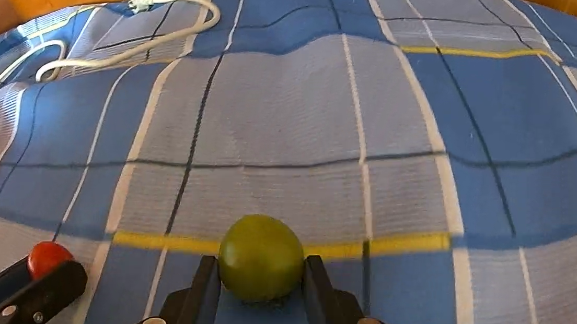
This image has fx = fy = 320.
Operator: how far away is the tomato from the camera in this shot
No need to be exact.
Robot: About 13 cm
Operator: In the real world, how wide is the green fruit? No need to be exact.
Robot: About 3 cm
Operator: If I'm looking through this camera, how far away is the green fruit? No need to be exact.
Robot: About 11 cm
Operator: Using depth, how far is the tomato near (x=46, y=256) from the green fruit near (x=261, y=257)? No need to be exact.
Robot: About 11 cm
